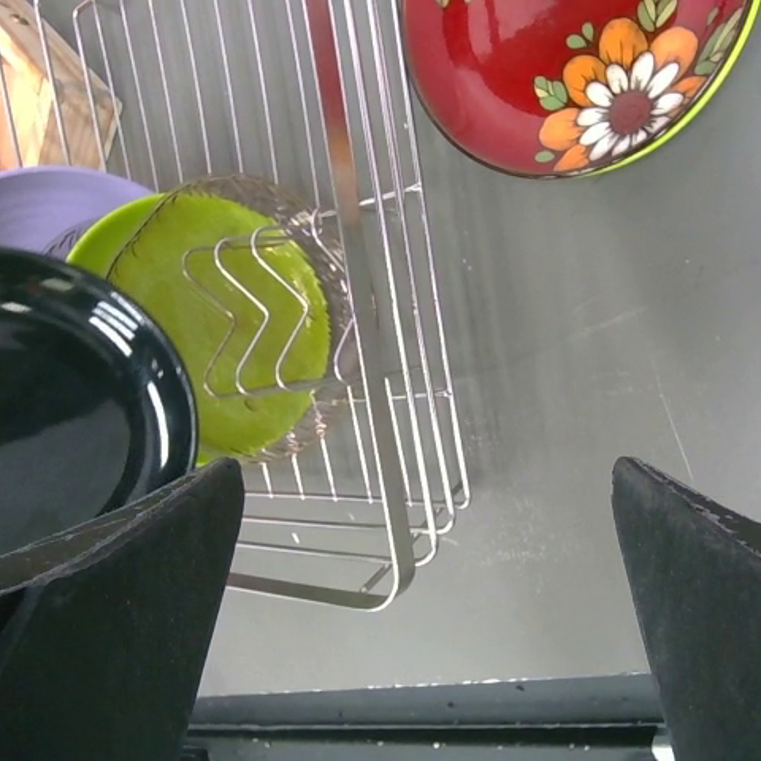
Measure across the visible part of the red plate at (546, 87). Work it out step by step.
Real span ~ 13.5 cm
Edge pixels: (417, 88), (712, 88)
Span in pixels = 712 - 417 = 295 px
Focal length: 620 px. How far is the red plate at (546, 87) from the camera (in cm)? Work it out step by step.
Distance = focal length * real span / span in pixels = 620 * 13.5 / 295 = 28.4 cm
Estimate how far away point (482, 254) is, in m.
0.335
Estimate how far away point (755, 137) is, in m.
0.258
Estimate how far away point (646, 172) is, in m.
0.284
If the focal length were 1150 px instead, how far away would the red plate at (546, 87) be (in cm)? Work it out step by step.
Distance = focal length * real span / span in pixels = 1150 * 13.5 / 295 = 52.6 cm
